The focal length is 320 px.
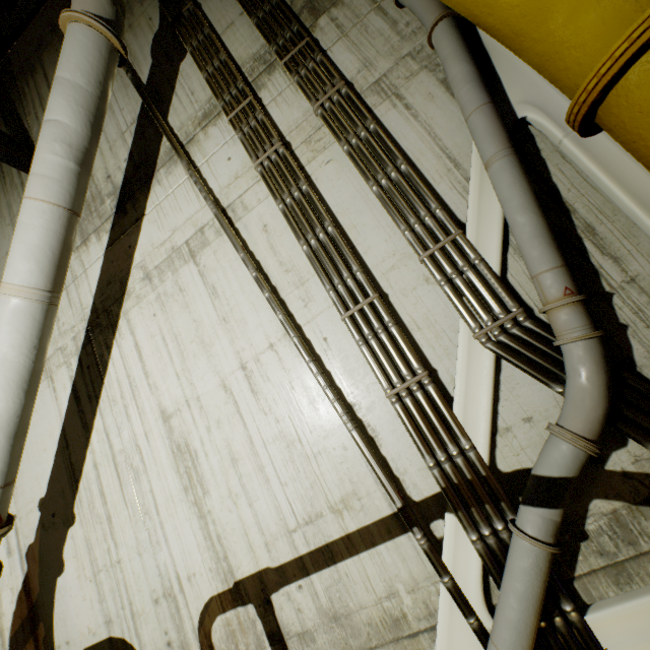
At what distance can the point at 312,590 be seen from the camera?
3.07 metres

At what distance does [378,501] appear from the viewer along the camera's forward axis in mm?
2959

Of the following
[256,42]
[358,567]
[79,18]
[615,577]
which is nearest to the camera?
[615,577]

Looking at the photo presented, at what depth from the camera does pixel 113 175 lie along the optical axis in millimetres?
4984

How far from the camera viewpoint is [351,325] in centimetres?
312

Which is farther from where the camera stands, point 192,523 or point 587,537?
point 192,523

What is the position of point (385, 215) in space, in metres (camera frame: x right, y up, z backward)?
(0.61, 1.11, -3.30)

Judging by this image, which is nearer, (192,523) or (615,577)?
(615,577)

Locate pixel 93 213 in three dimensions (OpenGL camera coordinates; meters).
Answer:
(-3.58, 1.72, -5.03)

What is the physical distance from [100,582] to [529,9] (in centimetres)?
704

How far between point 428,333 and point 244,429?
2196 millimetres

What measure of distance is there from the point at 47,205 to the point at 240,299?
2.18 meters

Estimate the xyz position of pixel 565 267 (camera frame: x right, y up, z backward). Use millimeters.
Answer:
(1747, 417, -2363)

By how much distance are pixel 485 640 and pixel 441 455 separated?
132cm

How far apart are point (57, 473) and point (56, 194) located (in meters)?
3.75

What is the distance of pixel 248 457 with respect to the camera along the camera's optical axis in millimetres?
3500

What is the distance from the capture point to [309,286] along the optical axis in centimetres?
351

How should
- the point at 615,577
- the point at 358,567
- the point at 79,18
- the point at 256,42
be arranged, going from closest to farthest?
the point at 615,577, the point at 358,567, the point at 79,18, the point at 256,42

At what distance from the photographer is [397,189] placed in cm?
329

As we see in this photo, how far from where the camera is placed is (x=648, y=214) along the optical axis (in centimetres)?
244

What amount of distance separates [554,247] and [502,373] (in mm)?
1055

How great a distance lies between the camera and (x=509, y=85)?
2.93m
